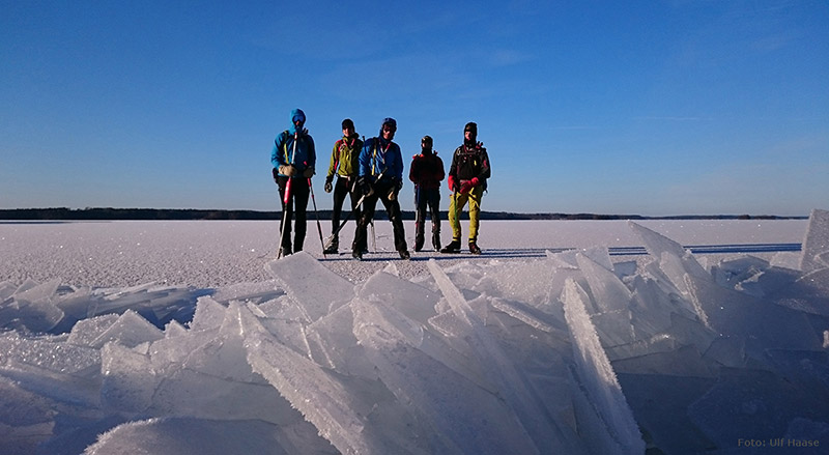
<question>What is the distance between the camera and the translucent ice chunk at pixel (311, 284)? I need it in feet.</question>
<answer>7.4 ft</answer>
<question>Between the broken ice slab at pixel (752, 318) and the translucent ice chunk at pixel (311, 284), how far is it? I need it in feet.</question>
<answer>5.8 ft</answer>
